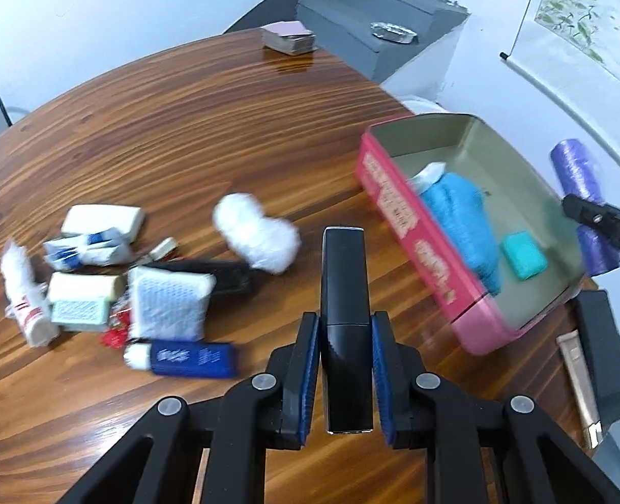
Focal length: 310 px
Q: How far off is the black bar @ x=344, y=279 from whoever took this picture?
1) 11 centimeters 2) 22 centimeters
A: 1
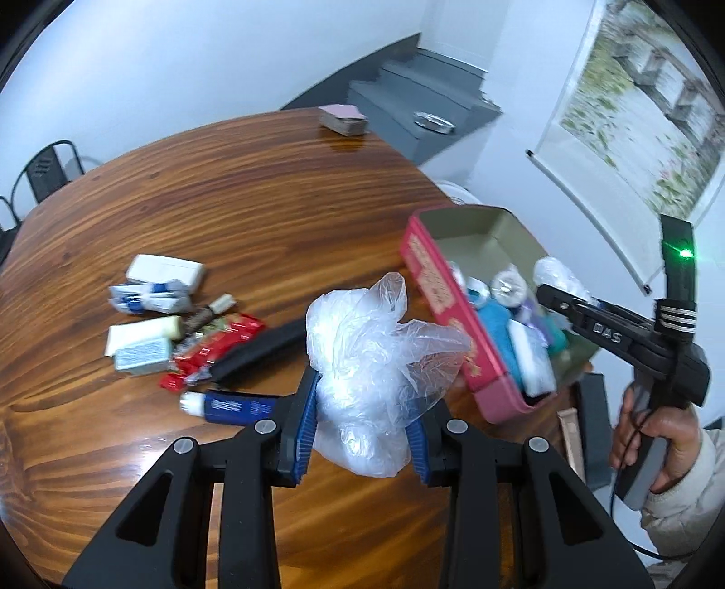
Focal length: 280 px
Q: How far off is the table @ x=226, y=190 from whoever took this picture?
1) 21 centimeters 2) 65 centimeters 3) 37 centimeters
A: 3
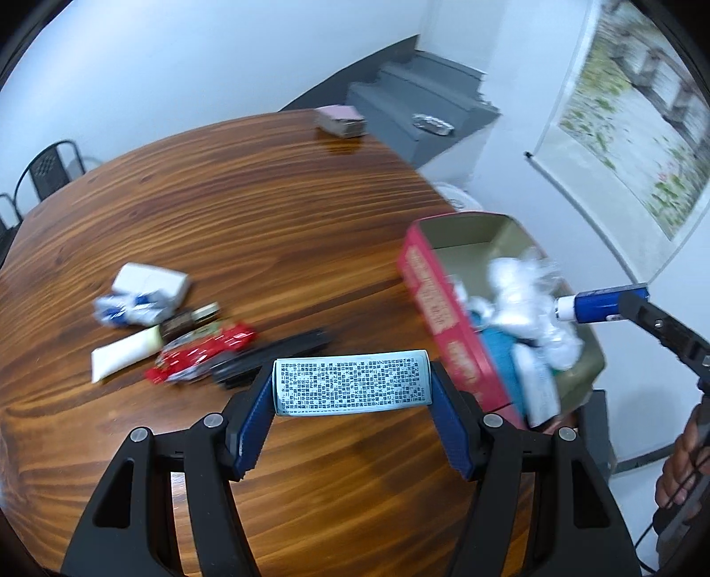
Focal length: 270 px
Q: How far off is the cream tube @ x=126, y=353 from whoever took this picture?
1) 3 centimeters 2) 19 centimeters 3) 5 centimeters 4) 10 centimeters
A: 2
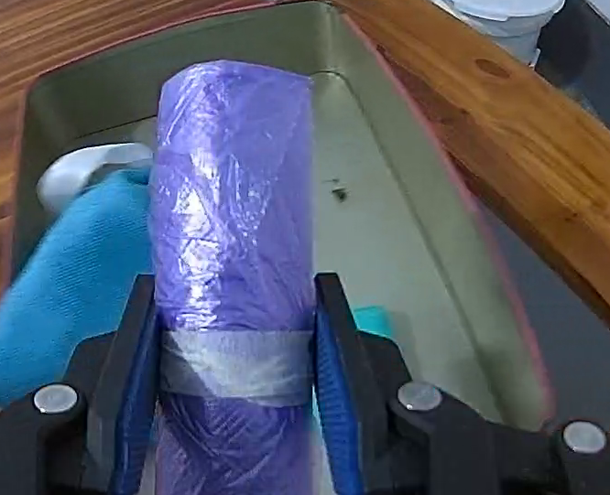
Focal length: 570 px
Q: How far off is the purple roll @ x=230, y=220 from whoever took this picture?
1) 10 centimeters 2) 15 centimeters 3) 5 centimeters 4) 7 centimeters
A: 1
